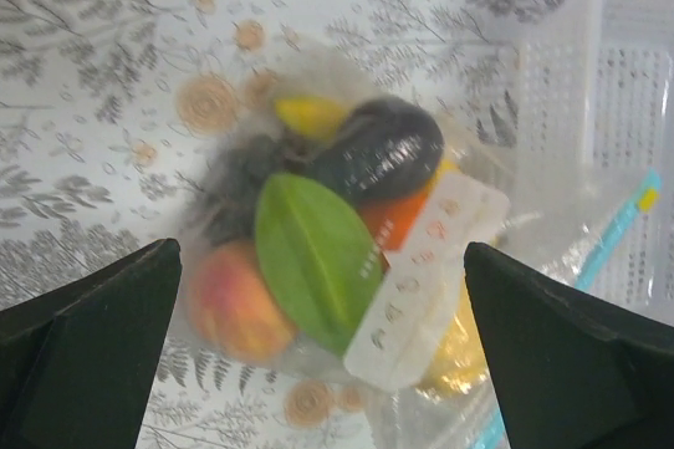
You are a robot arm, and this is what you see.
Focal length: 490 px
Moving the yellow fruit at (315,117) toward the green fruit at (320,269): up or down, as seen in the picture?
down
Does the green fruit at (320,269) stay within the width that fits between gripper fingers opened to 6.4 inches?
yes
